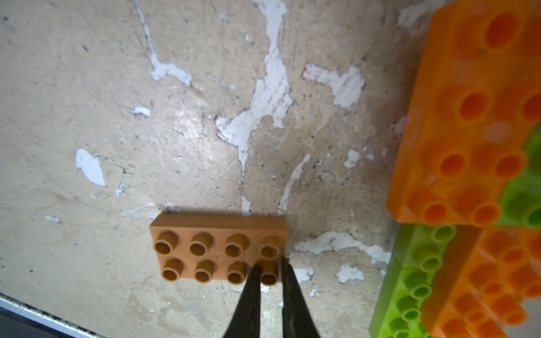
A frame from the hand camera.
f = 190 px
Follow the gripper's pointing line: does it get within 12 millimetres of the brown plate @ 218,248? Nope
